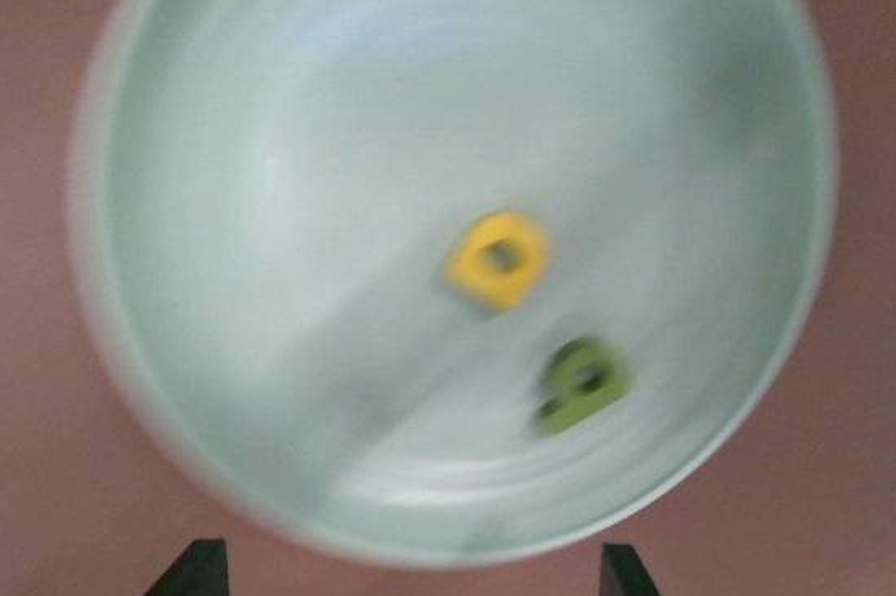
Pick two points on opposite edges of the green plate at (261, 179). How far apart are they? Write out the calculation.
True size ~ 21.6 cm
Edges: (74, 249), (824, 249)
Size in pixels = 824 - 74 = 750 px
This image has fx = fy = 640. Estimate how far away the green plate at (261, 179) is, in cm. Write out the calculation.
Depth = focal length * true size / size in pixels = 640 * 21.6 / 750 = 18.4 cm
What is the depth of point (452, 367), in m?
0.202
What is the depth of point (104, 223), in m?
0.151
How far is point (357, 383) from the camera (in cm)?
19.8
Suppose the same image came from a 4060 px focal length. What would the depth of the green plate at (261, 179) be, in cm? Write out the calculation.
Depth = focal length * true size / size in pixels = 4060 * 21.6 / 750 = 116.9 cm
